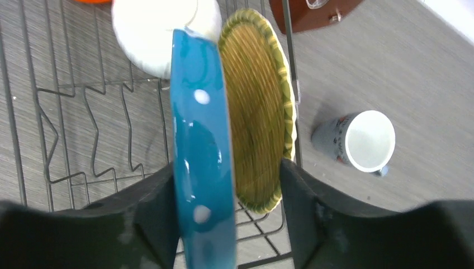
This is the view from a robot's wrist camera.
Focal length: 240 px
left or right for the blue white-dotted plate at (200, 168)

left

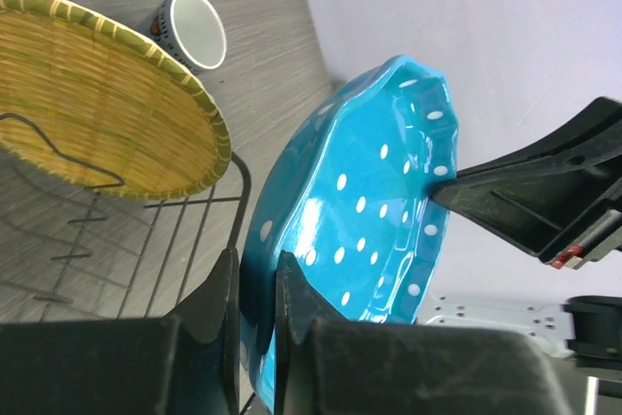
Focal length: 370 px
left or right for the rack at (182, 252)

left

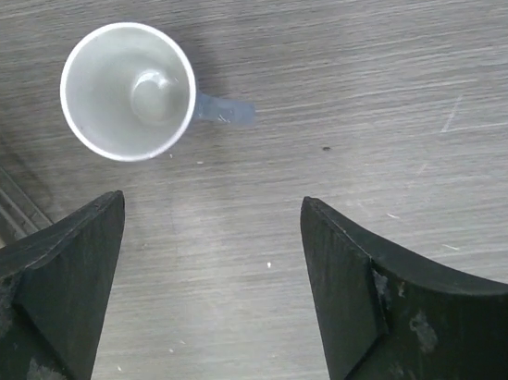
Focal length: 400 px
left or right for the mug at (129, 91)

left

